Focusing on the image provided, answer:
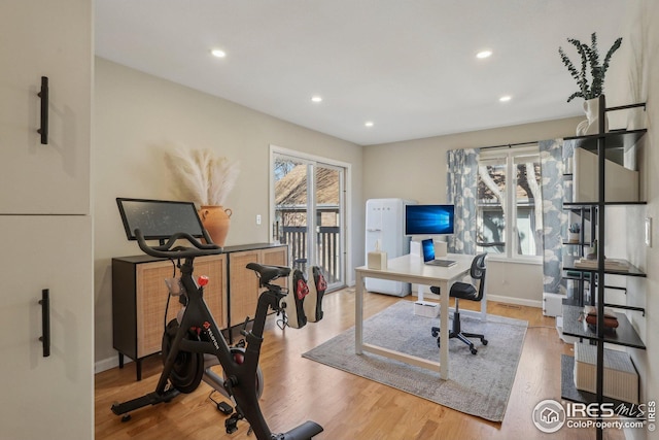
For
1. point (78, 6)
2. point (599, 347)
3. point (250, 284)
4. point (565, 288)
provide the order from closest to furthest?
point (78, 6) → point (599, 347) → point (250, 284) → point (565, 288)

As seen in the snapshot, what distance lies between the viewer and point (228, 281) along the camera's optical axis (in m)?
3.05

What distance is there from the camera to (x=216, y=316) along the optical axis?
2.96m

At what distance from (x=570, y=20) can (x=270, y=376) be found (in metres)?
3.32

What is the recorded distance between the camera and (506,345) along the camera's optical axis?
309cm

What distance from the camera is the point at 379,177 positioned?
19.1ft

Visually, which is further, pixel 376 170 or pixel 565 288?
pixel 376 170

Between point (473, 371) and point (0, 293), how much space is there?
2.89 metres

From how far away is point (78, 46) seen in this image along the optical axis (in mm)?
1150

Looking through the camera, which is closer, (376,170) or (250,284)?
(250,284)

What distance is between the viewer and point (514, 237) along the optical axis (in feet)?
15.2

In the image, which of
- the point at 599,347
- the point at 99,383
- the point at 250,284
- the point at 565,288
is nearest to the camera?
the point at 599,347

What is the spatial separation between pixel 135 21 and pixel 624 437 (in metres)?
3.97

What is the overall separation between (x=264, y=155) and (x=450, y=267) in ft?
8.35

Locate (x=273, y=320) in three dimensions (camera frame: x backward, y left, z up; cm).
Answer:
(-376, 66, -120)

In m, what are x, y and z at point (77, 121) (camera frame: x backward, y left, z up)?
(-1.14, 0.91, 0.36)

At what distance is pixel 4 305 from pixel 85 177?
48 centimetres

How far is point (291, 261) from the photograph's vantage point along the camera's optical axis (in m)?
4.82

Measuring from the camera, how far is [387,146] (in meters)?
5.72

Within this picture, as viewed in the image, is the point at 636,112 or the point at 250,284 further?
the point at 250,284

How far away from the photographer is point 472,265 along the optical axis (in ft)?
9.74

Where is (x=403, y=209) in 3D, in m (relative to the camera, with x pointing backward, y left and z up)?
(-5.05, -1.17, 0.16)

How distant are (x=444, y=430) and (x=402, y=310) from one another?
233 centimetres
